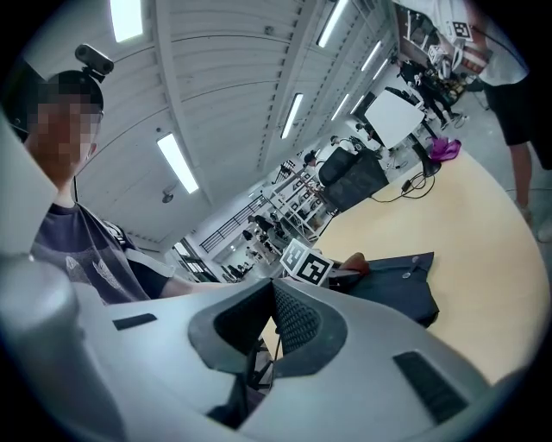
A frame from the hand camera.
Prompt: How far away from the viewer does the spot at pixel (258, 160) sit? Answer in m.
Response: Its depth is about 3.707 m.

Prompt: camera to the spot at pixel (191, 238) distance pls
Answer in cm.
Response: Its depth is about 374.8 cm.

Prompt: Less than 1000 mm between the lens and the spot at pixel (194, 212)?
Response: no

